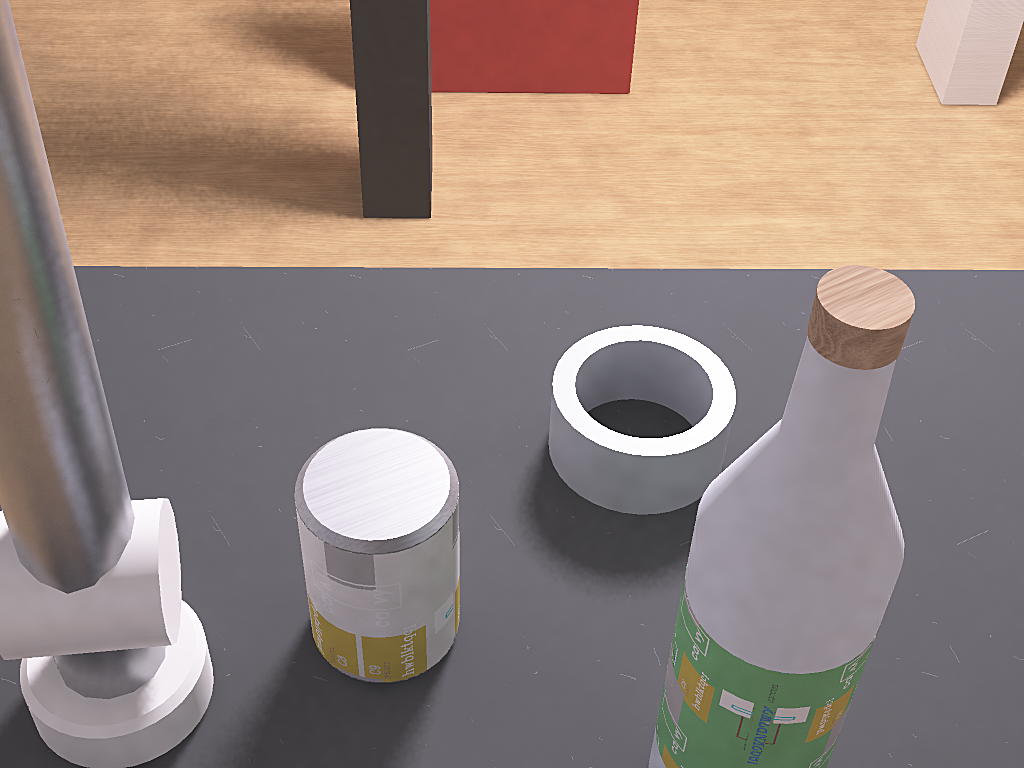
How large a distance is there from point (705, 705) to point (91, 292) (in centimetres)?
50.6

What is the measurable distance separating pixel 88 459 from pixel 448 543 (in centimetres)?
16.9

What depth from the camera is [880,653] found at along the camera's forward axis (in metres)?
0.686

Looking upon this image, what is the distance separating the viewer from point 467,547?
2.382ft

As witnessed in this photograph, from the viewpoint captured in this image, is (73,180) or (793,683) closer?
(793,683)

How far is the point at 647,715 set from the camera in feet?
2.156

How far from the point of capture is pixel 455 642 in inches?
26.91

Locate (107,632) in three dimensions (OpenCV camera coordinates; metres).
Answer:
(-0.169, 0.104, 0.569)

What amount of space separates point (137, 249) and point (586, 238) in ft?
2.178

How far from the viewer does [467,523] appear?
73.8 centimetres

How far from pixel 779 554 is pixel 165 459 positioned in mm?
412

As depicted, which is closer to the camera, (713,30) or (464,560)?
(464,560)

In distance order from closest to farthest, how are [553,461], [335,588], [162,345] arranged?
[335,588] → [553,461] → [162,345]

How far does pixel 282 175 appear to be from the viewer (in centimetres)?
213.6

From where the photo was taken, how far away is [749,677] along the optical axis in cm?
50.8

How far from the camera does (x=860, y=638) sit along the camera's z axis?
0.496 m

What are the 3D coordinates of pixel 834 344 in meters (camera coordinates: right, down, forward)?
(0.099, -0.012, 0.419)

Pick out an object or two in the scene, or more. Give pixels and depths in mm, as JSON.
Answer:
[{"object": "can", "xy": [380, 553], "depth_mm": 589}]
